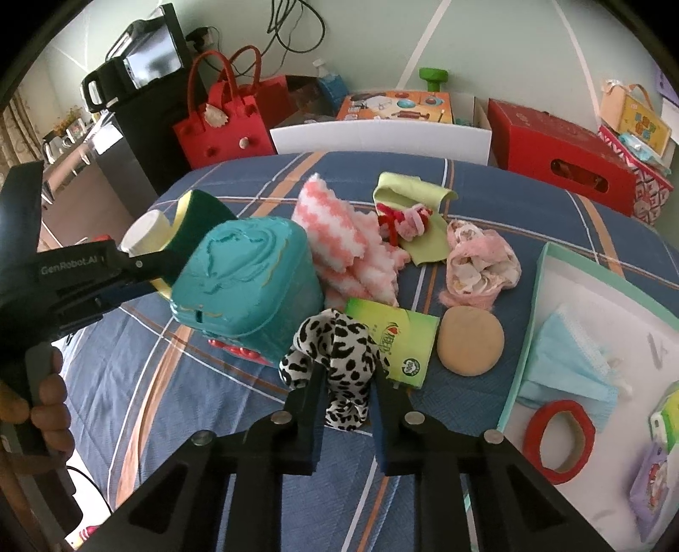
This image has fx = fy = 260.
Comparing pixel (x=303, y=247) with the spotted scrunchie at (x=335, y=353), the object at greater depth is pixel (x=303, y=247).
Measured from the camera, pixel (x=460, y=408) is 5.8 in away.
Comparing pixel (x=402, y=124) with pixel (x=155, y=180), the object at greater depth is pixel (x=155, y=180).
